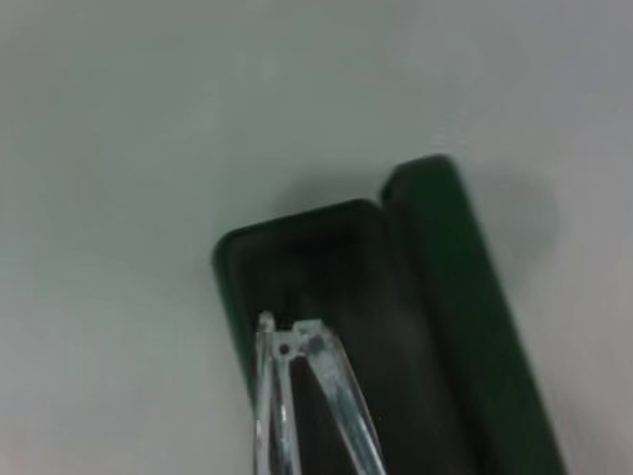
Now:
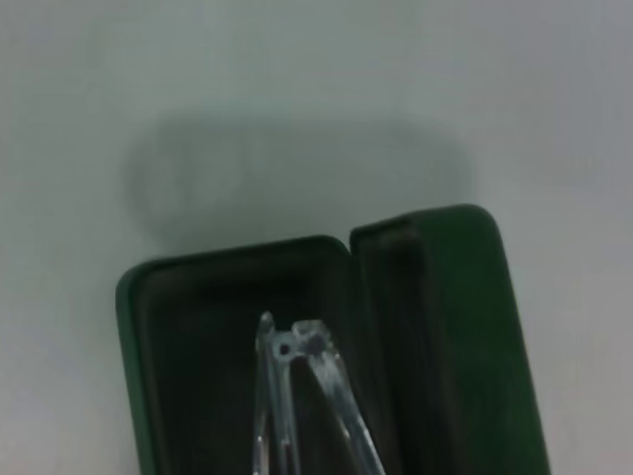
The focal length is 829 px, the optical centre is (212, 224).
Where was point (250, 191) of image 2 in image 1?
[300, 173]
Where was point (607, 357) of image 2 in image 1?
[621, 275]
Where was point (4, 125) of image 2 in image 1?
[117, 147]
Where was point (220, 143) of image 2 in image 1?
[273, 140]
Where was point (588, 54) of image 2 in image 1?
[576, 31]
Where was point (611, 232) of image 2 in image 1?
[614, 173]
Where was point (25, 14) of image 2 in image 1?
[122, 68]
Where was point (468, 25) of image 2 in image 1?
[466, 23]
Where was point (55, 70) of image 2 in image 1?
[147, 104]
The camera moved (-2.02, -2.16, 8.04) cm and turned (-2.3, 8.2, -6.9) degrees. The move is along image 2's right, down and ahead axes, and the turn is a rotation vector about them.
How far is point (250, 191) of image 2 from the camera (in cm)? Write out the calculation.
Same point in image 1: (300, 173)
Lens distortion: small
With the camera's turn undone = (300, 173) rotated by (2.3, -8.2, 6.9) degrees = (189, 144)
Shift in x = 189 - 250 = -61 px
Pixels from centre = 189 - 212 = -23 px
Depth = (focal length × move right - pixels from centre × move ahead) / shift = (829 × (-2.02) - (-23) × 8.04) / (-61) = (-1674.58 - (-184.92)) / (-61) = -1489.66 / (-61) = 24.4 cm
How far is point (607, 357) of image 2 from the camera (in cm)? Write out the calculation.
Same point in image 1: (621, 275)
Lens distortion: small
With the camera's turn undone = (621, 275) rotated by (2.3, -8.2, 6.9) degrees = (475, 279)
Shift in x = 475 - 607 = -132 px
Pixels from centre = 475 - 212 = 263 px
Depth = (focal length × move right - pixels from centre × move ahead) / shift = (829 × (-2.02) - 263 × 8.04) / (-132) = (-1674.58 - 2114.52) / (-132) = -3789.1 / (-132) = 28.7 cm
